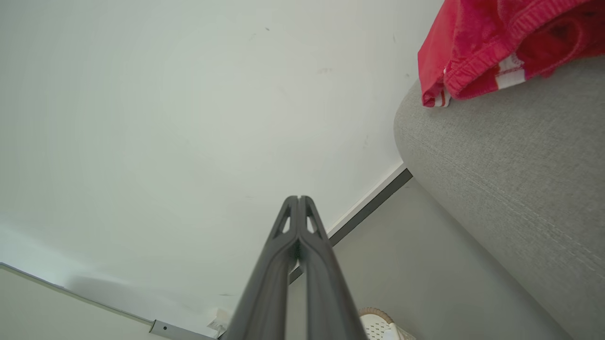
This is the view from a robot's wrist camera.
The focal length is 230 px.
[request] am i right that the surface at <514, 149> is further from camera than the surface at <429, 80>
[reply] Nope
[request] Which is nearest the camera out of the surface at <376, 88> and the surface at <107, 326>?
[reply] The surface at <376, 88> is closer.
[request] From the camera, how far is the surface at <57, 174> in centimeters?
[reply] Somewhere near 66.5 centimeters.
